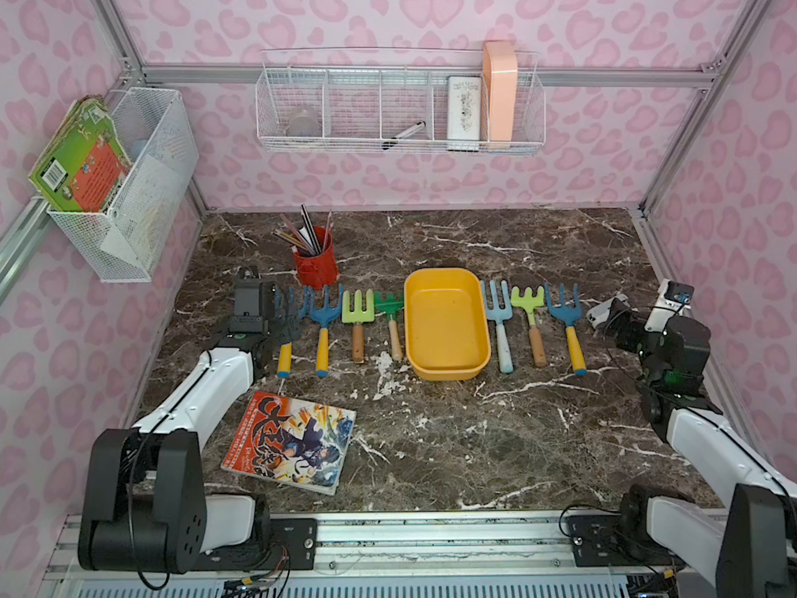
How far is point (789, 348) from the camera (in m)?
0.841
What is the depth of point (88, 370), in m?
0.844
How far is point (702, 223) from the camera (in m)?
1.085
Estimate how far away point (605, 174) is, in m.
1.200
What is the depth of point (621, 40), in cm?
94.3
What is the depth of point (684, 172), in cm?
113.5
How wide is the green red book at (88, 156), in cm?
14.7
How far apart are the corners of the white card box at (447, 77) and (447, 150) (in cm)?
15.0
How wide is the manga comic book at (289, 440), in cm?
13.8
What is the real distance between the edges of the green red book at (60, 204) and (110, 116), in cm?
17.3
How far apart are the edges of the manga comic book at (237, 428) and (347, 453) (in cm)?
21.0
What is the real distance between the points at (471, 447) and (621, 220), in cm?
71.9
